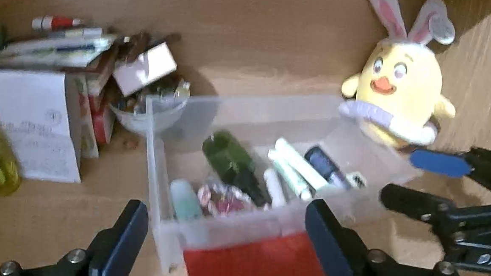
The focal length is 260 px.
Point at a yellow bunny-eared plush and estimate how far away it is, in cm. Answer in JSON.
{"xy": [400, 79], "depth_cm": 31.3}
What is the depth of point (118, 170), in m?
0.285
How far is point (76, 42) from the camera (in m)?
0.228
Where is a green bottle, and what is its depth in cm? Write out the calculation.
Location: (226, 155)
Edge pixels: (222, 181), (252, 159)
Apparent size = √((252 − 222)² + (181 − 159)²) = 37 px
Actual size ≈ 3.8 cm
Depth = focal length × actual size ÷ apparent size = 260 × 3.8 ÷ 37 = 26.7 cm
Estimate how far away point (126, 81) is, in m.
0.285
